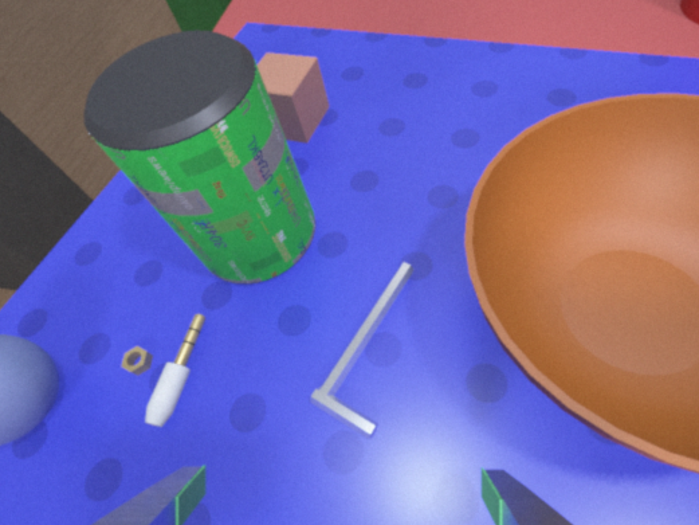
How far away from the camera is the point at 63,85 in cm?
232.5

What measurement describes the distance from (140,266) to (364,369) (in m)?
0.162

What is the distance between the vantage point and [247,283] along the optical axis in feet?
0.808

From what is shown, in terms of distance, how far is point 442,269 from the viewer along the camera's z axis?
23.4cm

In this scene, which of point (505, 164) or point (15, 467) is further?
point (15, 467)

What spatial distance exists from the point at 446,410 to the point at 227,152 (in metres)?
0.148

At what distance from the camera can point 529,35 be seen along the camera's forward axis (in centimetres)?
33.3

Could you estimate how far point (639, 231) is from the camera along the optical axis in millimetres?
217

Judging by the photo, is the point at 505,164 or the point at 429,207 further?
the point at 429,207

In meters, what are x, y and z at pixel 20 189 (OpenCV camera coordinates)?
(-0.931, -0.204, 1.251)

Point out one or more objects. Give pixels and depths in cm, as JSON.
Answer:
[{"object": "plug", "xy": [173, 377], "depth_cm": 21.5}, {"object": "can", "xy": [205, 152], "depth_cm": 16.9}, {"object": "bowl", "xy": [651, 275], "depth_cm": 20.6}, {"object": "block", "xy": [295, 93], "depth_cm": 28.0}, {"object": "hex key", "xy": [350, 357], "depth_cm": 20.8}, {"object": "nut", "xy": [132, 359], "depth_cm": 23.4}]

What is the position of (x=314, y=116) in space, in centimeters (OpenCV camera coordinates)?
(-2.4, -10.4, 30.8)

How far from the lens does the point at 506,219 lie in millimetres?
207

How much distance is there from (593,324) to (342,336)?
12.3cm

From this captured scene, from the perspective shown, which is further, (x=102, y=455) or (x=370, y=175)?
(x=370, y=175)

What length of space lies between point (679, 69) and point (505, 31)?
0.126 meters

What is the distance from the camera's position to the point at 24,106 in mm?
2274

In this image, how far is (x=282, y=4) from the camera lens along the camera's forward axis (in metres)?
0.424
